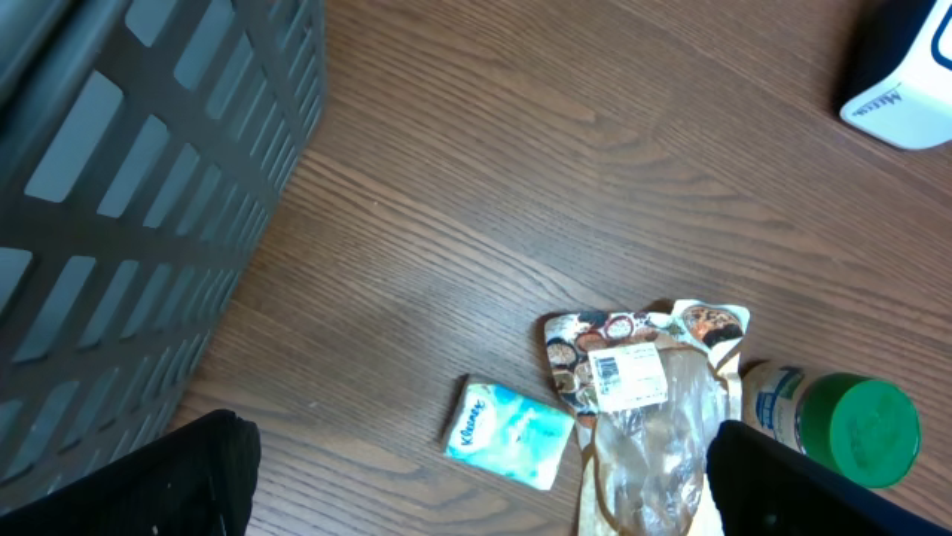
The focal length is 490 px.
**Question:** I'm aiming for the glossy teal tissue pack: left or right from here?
**Answer:** Right, I think.

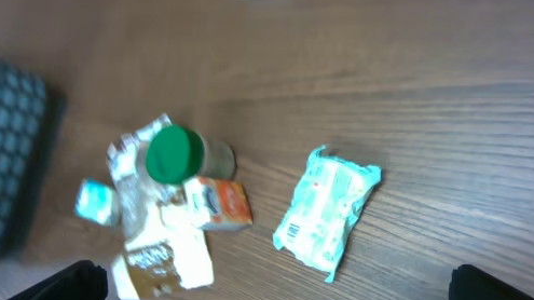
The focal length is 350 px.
**Question:** I'm aiming for the green-lidded jar: left or right from here?
**Answer:** Left, I think.

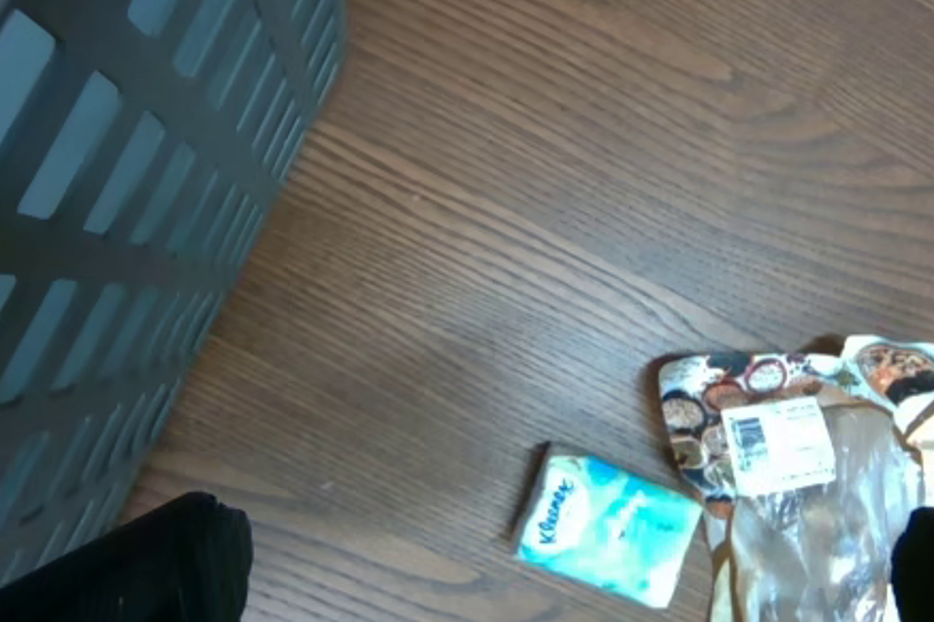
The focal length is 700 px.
**Question:** I'm aiming for the glossy teal tissue pack: left or right from here?
**Answer:** Right, I think.

